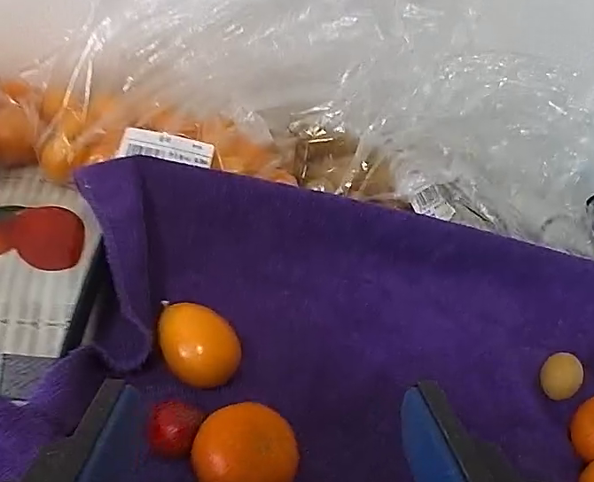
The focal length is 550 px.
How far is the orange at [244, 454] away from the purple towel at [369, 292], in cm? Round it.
15

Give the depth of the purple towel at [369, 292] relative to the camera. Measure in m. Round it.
0.31

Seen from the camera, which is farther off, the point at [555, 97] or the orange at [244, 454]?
point at [555, 97]

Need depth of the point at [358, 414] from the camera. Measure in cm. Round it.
24

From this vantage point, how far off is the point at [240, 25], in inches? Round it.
13

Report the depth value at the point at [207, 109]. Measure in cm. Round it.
34

